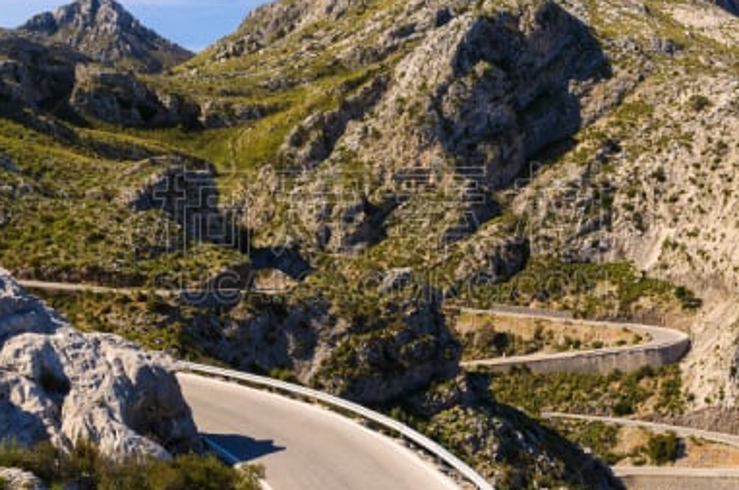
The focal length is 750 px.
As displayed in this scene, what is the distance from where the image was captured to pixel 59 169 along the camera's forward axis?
2707 inches

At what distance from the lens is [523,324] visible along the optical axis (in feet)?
252

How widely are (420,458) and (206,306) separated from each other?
1946 cm

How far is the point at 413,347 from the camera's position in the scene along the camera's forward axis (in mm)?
36551

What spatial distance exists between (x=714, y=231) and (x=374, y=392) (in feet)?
185

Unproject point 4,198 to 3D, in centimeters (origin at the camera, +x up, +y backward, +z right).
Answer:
(328, -5342, -2590)

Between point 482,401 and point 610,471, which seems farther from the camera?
point 610,471

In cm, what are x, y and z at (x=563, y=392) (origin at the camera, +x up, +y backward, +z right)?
(-1328, -6720, 1754)

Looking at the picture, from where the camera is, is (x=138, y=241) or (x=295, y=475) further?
(x=138, y=241)

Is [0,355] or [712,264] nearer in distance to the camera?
[0,355]

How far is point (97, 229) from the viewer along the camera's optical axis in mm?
49486

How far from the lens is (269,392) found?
30.6m

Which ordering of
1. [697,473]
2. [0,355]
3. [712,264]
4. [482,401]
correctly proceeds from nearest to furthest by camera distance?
[0,355] < [482,401] < [697,473] < [712,264]

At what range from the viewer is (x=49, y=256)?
4530cm

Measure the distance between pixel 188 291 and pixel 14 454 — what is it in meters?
24.4

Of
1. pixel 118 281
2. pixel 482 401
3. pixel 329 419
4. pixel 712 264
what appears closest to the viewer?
pixel 329 419

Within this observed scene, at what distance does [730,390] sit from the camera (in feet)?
201

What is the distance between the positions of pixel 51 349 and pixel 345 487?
8.93 m

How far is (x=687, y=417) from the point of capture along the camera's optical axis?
6159 centimetres

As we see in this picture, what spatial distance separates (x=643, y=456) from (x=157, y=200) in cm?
4691

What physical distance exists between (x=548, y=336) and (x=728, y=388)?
1823 centimetres

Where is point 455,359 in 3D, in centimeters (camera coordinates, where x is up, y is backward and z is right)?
(-574, -3747, 433)

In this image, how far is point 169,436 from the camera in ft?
69.6
